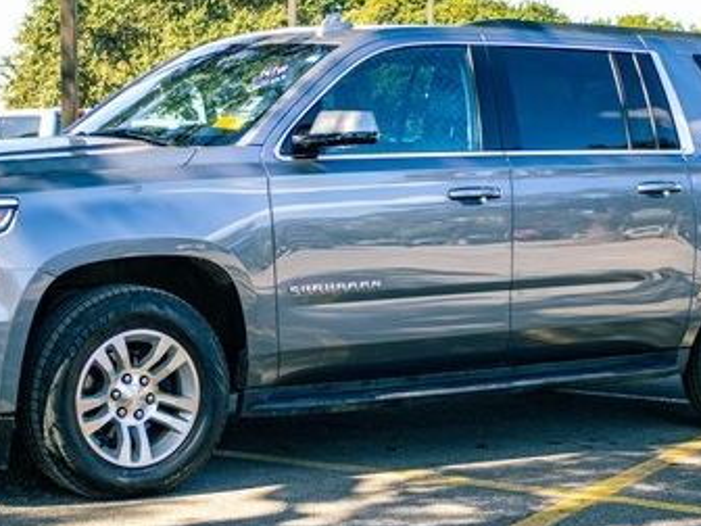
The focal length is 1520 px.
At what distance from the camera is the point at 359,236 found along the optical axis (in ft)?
21.9

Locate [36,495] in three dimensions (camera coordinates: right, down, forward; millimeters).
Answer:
(-1309, 970, 6368)

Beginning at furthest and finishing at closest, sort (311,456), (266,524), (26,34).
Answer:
(26,34) → (311,456) → (266,524)

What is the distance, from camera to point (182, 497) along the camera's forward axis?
251 inches

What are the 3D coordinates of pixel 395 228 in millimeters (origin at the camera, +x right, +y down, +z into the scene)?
(199, -153, 6755)

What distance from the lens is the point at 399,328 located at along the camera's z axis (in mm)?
6818

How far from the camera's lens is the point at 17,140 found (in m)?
6.92

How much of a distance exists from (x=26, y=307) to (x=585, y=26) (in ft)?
11.5

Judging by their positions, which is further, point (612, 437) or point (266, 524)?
point (612, 437)

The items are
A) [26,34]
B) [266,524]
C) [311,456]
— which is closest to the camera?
[266,524]

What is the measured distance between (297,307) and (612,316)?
5.97 ft

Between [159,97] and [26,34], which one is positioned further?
[26,34]

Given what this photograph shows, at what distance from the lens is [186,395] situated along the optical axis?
640 cm

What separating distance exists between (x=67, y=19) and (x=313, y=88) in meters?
8.18

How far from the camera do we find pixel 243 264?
6.43m

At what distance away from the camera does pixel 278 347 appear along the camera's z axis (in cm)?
657

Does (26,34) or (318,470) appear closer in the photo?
(318,470)

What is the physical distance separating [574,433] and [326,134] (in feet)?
8.01

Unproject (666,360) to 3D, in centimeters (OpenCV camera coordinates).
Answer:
(165, 51, 790)

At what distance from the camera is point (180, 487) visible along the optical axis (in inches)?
257

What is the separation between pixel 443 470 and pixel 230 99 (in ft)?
6.47

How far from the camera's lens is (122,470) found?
6256 millimetres

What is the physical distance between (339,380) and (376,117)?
1.22 metres
